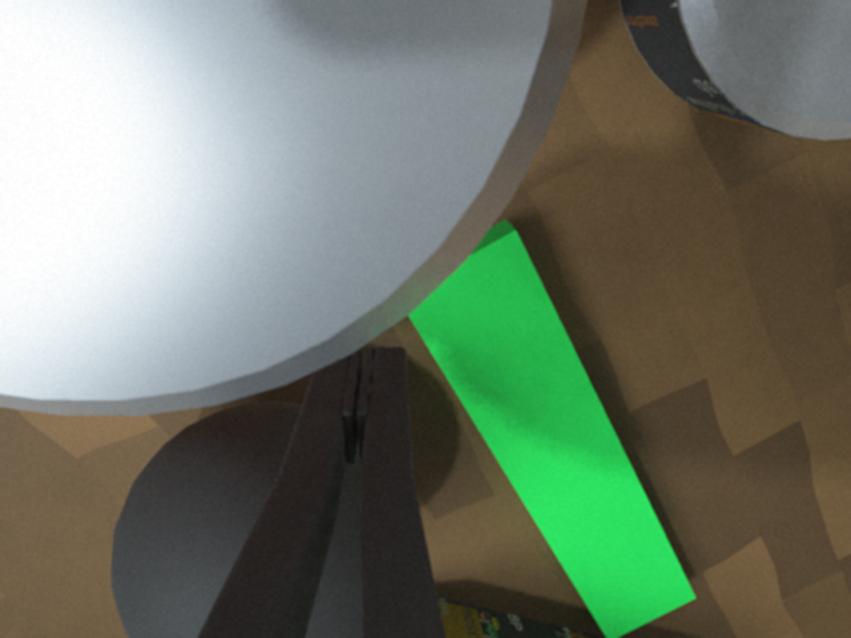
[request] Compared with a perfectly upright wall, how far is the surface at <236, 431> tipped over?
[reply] 0°
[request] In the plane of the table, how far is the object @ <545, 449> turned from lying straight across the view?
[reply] 62°
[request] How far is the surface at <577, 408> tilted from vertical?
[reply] 90°
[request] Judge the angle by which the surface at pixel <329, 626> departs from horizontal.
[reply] 23°
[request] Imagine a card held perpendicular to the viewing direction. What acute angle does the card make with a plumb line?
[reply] 64°
